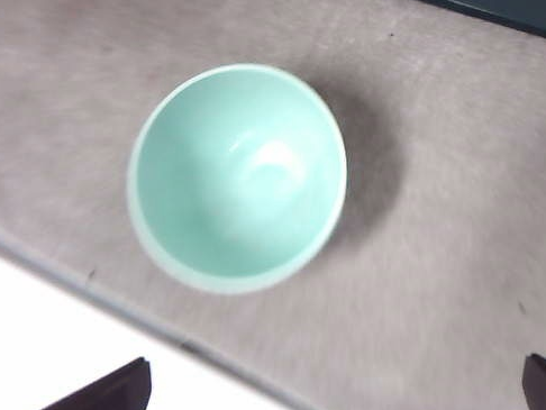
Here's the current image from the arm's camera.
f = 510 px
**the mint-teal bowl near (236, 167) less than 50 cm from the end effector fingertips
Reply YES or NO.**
YES.

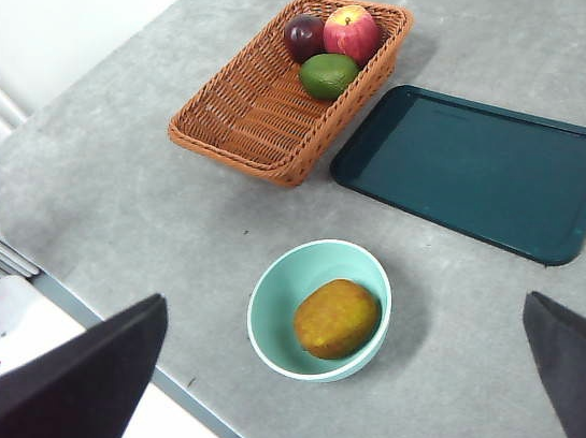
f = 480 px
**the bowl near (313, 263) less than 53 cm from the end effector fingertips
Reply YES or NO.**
YES.

